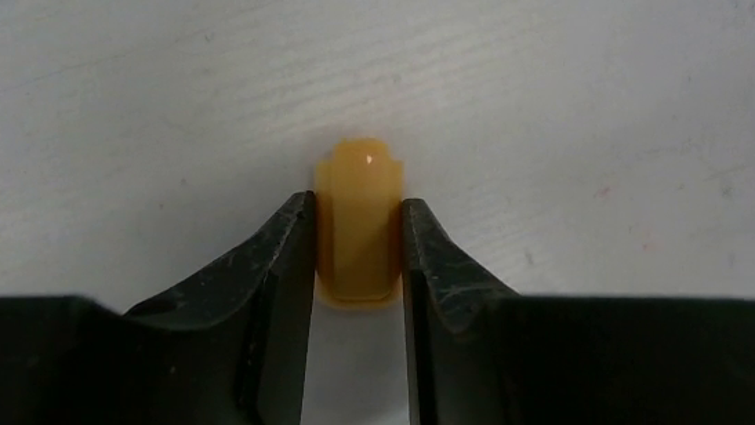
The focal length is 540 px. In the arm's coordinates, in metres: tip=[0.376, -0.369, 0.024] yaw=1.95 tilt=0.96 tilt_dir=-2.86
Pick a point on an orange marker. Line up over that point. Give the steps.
Orange marker: at (358, 184)
Spot straight below the gripper: (360, 209)
Error right in the picture ≈ -0.002 m
Error up in the picture ≈ 0.006 m
Picture right, in the arm's axes = (cos(yaw), sin(yaw)) = (cos(1.95), sin(1.95)) = (-0.370, 0.929)
Picture up, in the arm's axes = (-sin(yaw), cos(yaw)) = (-0.929, -0.370)
Move = error right × picture right + error up × picture up = -0.002 × (-0.370, 0.929) + 0.006 × (-0.929, -0.370) = (-0.005, -0.004) m
New position = tip + move = (0.376, -0.369) + (-0.005, -0.004) = (0.371, -0.373) m
Distance to move = √((-0.005)² + (-0.004)²) = 0.006 m
Already lined up (within 0.02 m)? 0.006 < 0.02, so yes
